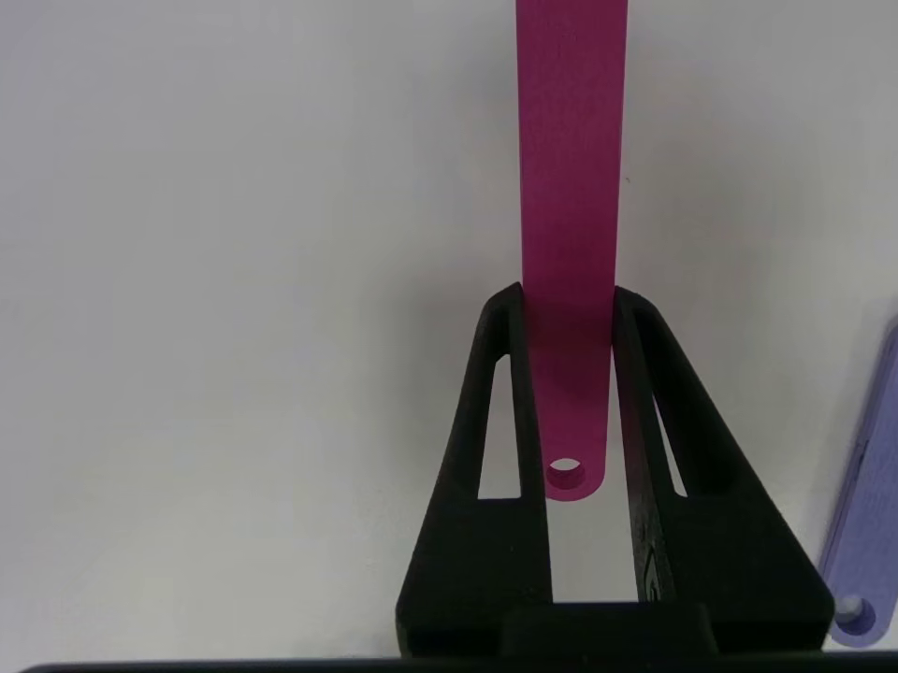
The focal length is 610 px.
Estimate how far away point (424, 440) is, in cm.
17.6
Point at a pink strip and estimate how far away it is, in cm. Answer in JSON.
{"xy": [572, 31], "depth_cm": 10.2}
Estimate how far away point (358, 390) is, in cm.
17.9
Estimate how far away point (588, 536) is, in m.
0.170
